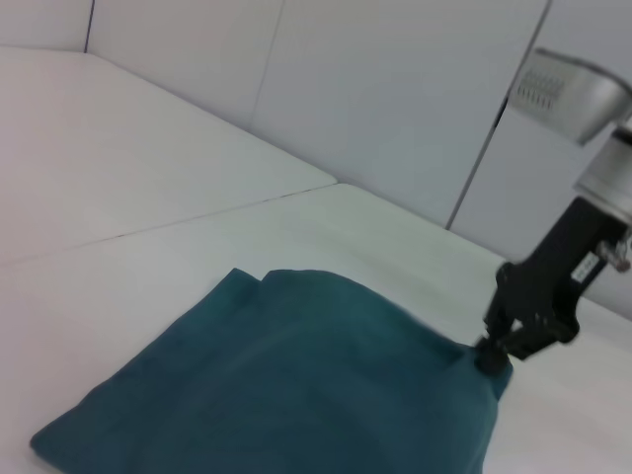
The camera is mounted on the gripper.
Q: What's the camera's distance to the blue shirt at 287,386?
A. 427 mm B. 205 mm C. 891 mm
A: A
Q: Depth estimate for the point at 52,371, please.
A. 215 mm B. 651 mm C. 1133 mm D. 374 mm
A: D
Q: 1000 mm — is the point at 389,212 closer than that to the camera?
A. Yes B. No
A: A
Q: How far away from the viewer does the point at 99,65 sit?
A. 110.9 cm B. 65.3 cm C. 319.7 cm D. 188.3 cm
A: A
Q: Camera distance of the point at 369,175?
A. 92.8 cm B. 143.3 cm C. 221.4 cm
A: A
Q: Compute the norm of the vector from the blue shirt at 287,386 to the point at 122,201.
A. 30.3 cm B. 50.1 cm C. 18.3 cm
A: A
